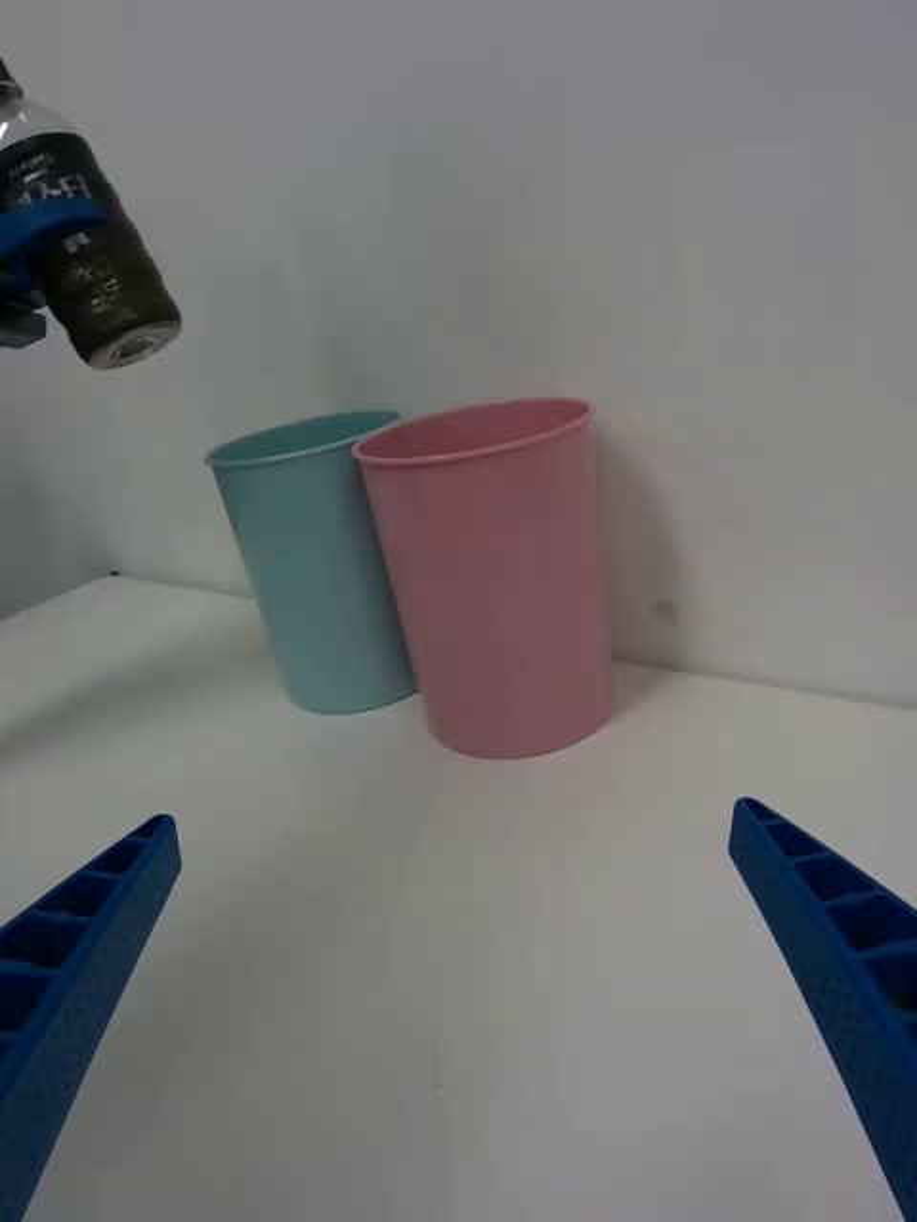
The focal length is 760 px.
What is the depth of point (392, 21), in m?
0.512
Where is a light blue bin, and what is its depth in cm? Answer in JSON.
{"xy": [318, 562], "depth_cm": 56.9}
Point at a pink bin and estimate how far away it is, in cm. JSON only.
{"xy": [501, 573], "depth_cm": 46.9}
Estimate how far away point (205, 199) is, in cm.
68.7
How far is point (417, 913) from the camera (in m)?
0.419
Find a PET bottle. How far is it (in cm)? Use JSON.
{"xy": [88, 247], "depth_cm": 35.9}
